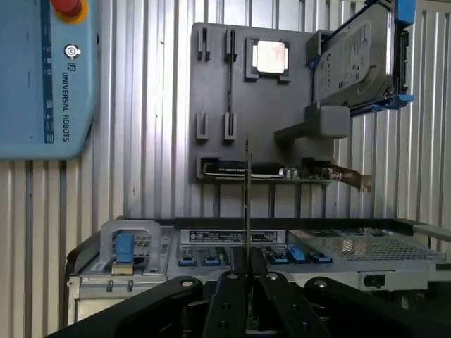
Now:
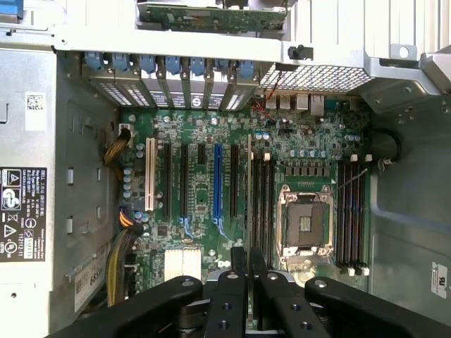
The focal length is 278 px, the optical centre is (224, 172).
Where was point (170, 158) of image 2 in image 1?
hidden
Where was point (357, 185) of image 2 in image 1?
hidden
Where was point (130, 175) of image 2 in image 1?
hidden
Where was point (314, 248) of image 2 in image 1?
out of view
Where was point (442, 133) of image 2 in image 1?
out of view
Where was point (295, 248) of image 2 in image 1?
out of view
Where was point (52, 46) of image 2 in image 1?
hidden
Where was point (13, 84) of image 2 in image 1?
hidden
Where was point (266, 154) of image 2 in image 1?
hidden
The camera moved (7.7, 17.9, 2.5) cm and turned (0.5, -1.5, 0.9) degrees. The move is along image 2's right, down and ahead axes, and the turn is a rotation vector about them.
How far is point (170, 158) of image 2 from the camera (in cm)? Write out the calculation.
Match in image 1: hidden, so can't triangulate
Depth ≈ 33.2 cm
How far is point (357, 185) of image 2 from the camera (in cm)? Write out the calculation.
Match in image 1: hidden, so can't triangulate
Depth ≈ 36.7 cm
